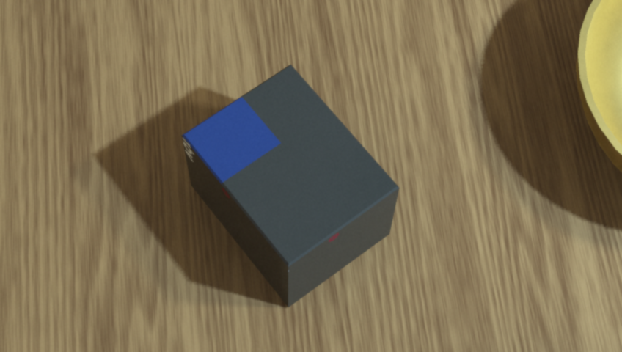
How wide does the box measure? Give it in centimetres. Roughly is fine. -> 8 cm
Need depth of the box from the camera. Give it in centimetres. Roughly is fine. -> 43 cm
